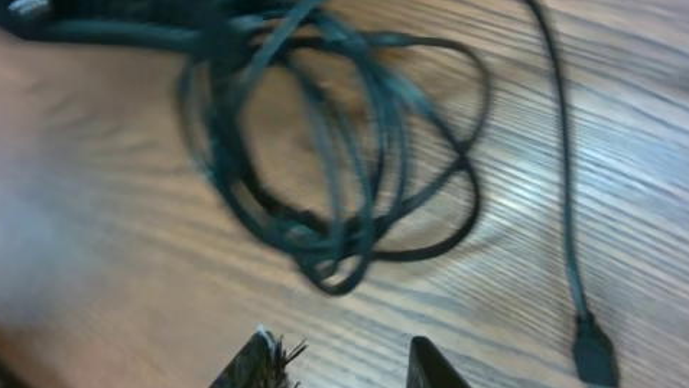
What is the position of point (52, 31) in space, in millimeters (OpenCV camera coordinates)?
(-92, -52, 147)

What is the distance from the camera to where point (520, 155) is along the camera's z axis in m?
0.233

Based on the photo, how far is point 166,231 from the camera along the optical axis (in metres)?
0.317

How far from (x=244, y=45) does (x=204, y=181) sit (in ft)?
0.567

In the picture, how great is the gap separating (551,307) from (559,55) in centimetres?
12.4

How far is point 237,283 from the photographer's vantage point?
0.292 meters

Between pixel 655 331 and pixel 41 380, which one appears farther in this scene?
pixel 41 380

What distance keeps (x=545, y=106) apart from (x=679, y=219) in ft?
0.258

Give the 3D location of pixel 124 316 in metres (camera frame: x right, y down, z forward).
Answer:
(-0.151, 0.085, 0.325)

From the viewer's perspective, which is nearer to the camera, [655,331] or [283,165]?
[655,331]

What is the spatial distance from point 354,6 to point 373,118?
73 mm

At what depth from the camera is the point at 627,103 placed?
0.217m

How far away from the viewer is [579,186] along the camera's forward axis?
22.2 centimetres

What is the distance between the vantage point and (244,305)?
0.947ft

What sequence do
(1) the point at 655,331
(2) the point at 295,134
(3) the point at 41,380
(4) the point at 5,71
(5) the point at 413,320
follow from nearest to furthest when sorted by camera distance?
(1) the point at 655,331
(5) the point at 413,320
(2) the point at 295,134
(3) the point at 41,380
(4) the point at 5,71

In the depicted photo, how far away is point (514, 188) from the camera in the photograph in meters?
0.233

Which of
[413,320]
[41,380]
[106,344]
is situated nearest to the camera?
[413,320]

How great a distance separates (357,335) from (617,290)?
13.1 centimetres

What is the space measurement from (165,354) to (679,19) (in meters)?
0.344

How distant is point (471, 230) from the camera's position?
24.0 cm

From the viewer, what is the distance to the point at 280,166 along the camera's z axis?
286 mm

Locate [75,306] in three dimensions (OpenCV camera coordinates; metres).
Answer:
(-0.196, 0.082, 0.344)

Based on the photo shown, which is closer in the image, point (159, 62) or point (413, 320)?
point (413, 320)
